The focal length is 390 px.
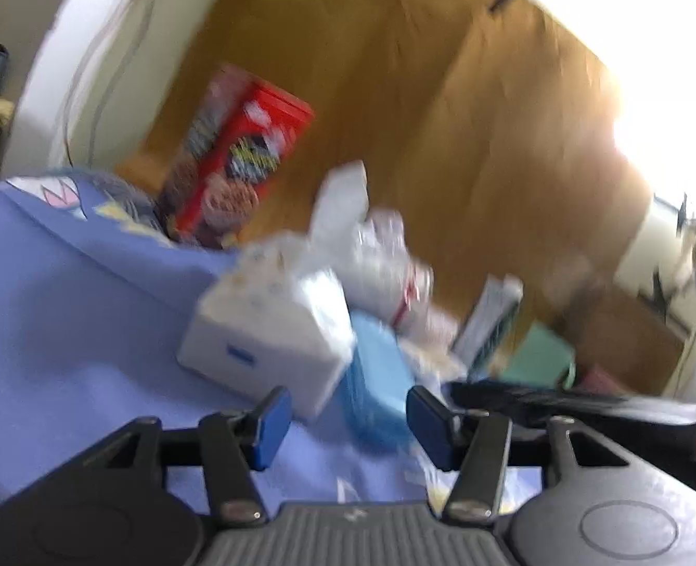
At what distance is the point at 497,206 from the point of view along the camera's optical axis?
1.678ft

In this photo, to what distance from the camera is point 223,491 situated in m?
0.062

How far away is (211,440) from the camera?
81mm

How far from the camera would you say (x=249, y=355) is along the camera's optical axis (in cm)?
19.6

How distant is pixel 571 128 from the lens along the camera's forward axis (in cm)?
47.3

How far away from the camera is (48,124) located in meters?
0.397

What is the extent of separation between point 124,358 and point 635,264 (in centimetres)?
71.4

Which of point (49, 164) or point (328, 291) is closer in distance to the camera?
point (328, 291)

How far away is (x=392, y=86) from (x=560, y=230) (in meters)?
0.321

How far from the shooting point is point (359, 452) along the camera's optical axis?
0.684ft

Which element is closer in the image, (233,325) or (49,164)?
(233,325)

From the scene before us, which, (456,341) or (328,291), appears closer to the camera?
(328,291)

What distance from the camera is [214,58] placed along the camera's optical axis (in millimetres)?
442

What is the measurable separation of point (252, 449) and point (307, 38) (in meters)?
0.507

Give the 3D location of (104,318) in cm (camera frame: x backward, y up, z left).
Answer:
(-19.3, -1.9, 14.2)

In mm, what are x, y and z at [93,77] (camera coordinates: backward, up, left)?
(-435, 319, 388)

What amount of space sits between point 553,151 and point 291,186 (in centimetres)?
37.9

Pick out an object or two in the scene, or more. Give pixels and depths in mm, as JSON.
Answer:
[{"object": "white tissue pack", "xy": [267, 343], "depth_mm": 194}, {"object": "red cereal box", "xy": [235, 155], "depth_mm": 349}, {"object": "blue cloth", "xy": [59, 311], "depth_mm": 173}, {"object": "brown cardboard wall", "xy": [398, 77], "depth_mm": 460}, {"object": "light blue pack", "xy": [377, 389], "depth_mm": 225}]
